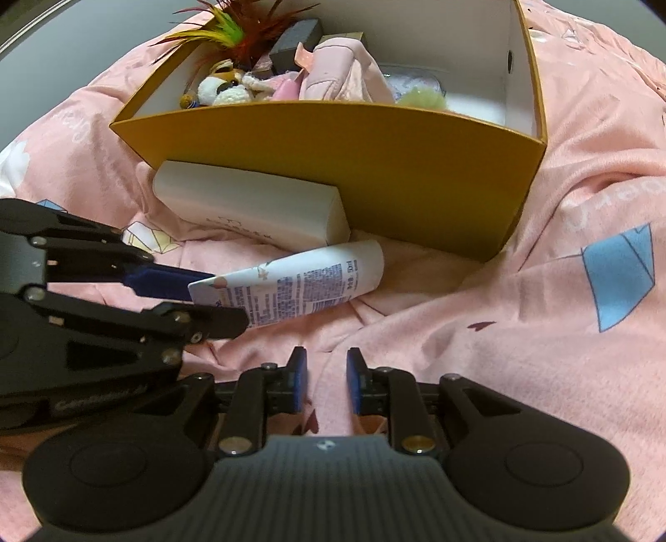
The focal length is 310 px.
[request] Give me the depth of the point at column 339, row 232.
(a) 34.9 cm
(b) 19.5 cm
[reply] b
[request] Compute the depth of the quilt at column 541, row 292 in camera coordinates.
(a) 11.8 cm
(b) 5.4 cm
[reply] a
[request] Is the camera closer to the white rectangular box at column 250, row 209 than to the point at column 93, row 346?
(a) Yes
(b) No
[reply] b
[request] Range to the white cosmetic tube at column 300, row 288?
(a) 3.7 cm
(b) 1.7 cm
(c) 17.0 cm
(d) 7.9 cm
[reply] c
[request] How much further from the camera does the orange box at column 375, row 142 appear to be than the point at column 265, row 380?
(a) 1.2 cm
(b) 2.0 cm
(c) 0.7 cm
(d) 3.5 cm
[reply] d
[request] Judging from the image, how far is the white cosmetic tube at column 300, row 288 from the white rectangular box at column 250, row 209?
(a) 4.1 cm
(b) 6.6 cm
[reply] b
